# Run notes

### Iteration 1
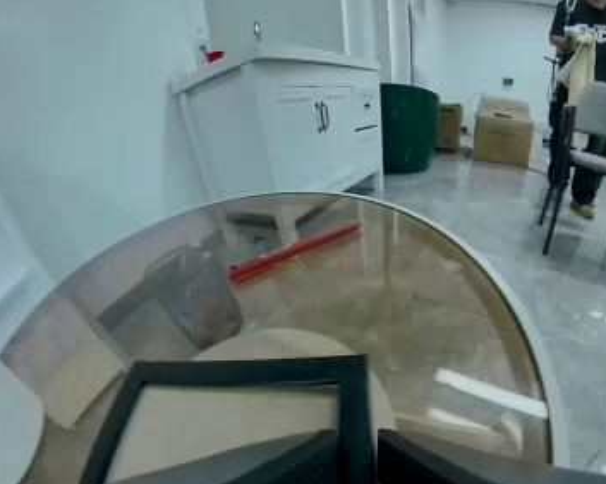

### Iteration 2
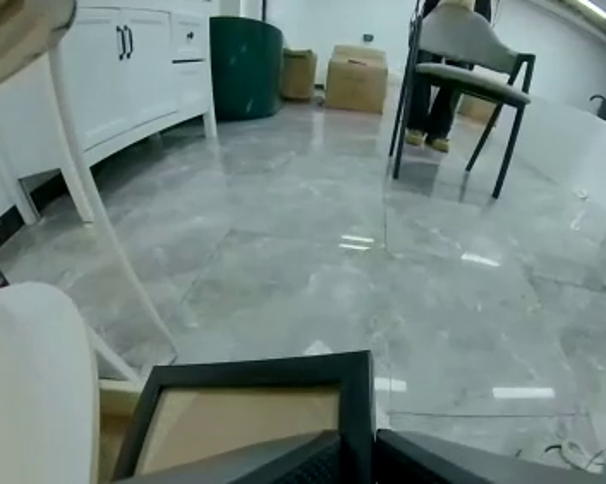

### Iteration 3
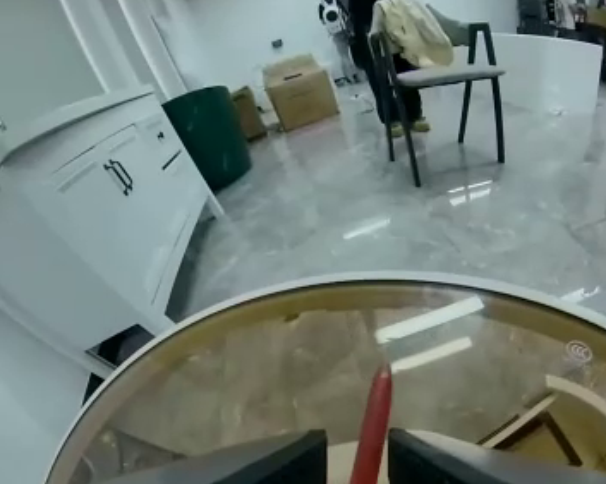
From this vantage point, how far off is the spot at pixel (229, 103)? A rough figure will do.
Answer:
The spot at pixel (229, 103) appears at a camera distance of 1.72 meters.
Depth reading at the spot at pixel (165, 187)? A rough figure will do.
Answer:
Relative to the camera, the spot at pixel (165, 187) sits at a depth of 1.07 meters.
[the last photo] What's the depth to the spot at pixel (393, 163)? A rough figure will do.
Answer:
The depth of the spot at pixel (393, 163) is 1.32 meters.
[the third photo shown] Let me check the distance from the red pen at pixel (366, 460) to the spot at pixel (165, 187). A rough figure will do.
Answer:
Between the red pen at pixel (366, 460) and the spot at pixel (165, 187), the distance is 1.20 meters.
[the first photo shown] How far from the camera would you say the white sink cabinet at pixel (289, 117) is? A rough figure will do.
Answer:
The depth of the white sink cabinet at pixel (289, 117) is 0.97 meters.
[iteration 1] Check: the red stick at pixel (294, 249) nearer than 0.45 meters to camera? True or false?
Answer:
True
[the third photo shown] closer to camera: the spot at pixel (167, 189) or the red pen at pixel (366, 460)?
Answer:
Comparing the spot at pixel (167, 189) with the red pen at pixel (366, 460), the nearer to the camera is the red pen at pixel (366, 460).
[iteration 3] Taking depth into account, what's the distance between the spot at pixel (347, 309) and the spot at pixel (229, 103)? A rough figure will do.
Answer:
The estimated distance from the spot at pixel (229, 103) to the spot at pixel (347, 309) is 1.91 meters.
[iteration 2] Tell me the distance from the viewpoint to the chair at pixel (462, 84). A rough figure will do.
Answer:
By my estimate, the chair at pixel (462, 84) is 0.78 meters from the camera.
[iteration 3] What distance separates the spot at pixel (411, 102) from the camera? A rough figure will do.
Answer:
The spot at pixel (411, 102) has a depth from the camera of 1.52 meters.
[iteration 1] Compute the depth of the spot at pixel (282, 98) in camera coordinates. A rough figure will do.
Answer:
Seen from the camera, the spot at pixel (282, 98) lies at a depth of 0.92 meters.
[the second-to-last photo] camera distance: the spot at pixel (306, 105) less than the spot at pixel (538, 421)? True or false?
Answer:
False
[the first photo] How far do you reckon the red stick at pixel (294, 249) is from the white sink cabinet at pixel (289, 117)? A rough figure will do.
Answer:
The white sink cabinet at pixel (289, 117) lies at a distance from the red stick at pixel (294, 249) of about 0.87 meters.
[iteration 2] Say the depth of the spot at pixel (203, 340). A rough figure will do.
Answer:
Along the camera's viewing axis, the spot at pixel (203, 340) is 0.41 meters out.
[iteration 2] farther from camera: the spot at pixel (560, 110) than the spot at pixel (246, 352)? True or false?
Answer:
True
